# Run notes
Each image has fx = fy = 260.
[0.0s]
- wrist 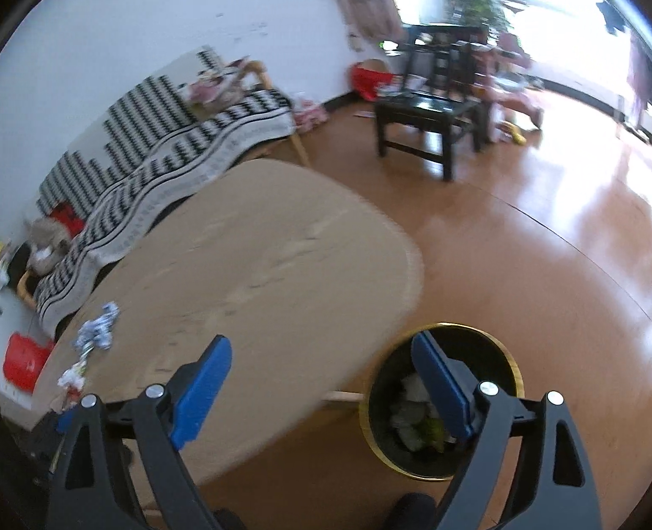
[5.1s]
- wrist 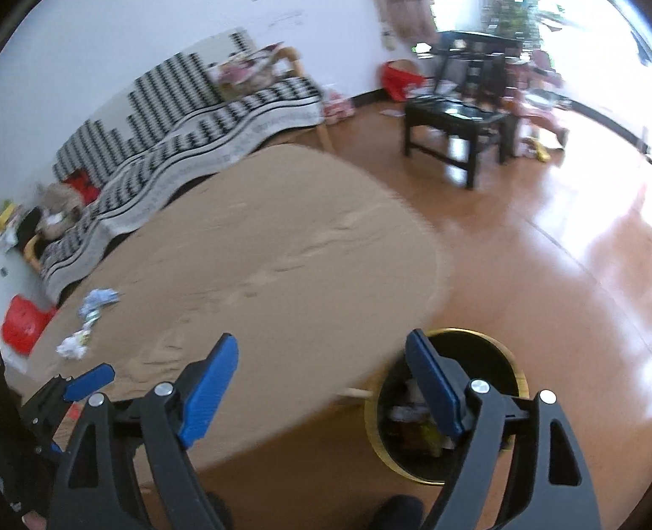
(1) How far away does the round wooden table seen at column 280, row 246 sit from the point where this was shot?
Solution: 31.5 centimetres
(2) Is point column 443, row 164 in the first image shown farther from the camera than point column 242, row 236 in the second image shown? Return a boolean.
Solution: True
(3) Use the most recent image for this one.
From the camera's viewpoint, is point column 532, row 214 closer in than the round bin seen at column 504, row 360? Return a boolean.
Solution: False
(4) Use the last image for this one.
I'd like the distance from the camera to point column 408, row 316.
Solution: 21.6 centimetres
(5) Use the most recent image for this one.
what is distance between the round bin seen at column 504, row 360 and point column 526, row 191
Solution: 90.0 centimetres
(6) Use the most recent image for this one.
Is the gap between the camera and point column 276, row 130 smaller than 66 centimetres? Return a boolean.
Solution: False
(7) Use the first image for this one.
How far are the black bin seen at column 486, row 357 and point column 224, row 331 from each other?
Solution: 39.7 centimetres
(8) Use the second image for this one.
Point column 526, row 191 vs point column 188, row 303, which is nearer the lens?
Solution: Point column 188, row 303
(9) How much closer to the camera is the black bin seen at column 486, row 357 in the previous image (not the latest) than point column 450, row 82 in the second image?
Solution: 132.3 centimetres
